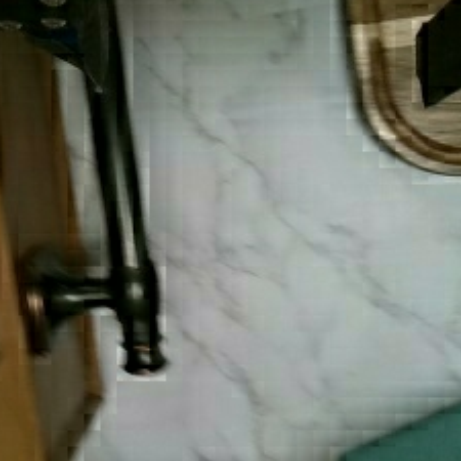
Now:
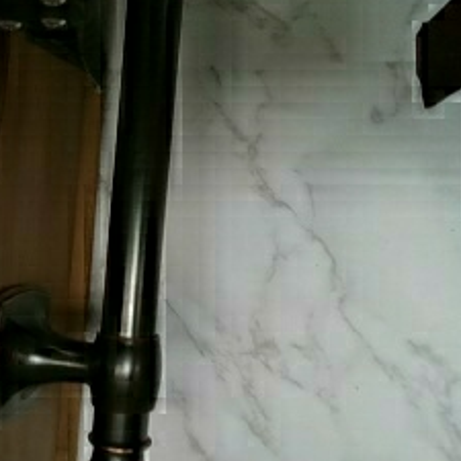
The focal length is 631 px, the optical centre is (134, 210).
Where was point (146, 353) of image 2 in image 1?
[148, 275]
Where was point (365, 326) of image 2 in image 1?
[295, 220]
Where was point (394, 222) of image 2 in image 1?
[302, 137]
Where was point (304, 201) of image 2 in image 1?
[233, 135]
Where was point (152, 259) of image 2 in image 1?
[139, 204]
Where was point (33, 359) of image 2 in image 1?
[69, 298]
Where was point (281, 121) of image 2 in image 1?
[204, 75]
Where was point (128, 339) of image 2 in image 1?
[134, 267]
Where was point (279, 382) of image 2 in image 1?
[240, 276]
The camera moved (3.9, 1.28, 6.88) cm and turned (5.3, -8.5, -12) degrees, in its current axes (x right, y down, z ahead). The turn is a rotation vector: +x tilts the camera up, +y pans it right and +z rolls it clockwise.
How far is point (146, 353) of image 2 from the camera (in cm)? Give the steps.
Same point in image 1: (148, 275)
Lens distortion: small
Without the rotation = (148, 275) rotated by (-5.3, 8.5, 12) degrees = (222, 347)
Disparity in x = 222 - 146 = 76 px
Pixels from centre = 222 - 134 = 88 px
Depth = (focal length * move right - pixels from centre * move ahead) / disparity = (631 * 3.9 - 88 * 6.88) / 76 = (2460.9 - 605.44) / 76 = 1855.46 / 76 = 24.4 cm
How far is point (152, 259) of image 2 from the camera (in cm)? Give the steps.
Same point in image 1: (139, 204)
Lens distortion: small
Without the rotation = (139, 204) rotated by (-5.3, 8.5, 12) degrees = (228, 274)
Disparity in x = 228 - 152 = 76 px
Pixels from centre = 228 - 134 = 94 px
Depth = (focal length * move right - pixels from centre * move ahead) / disparity = (631 * 3.9 - 94 * 6.88) / 76 = (2460.9 - 646.72) / 76 = 1814.18 / 76 = 23.9 cm
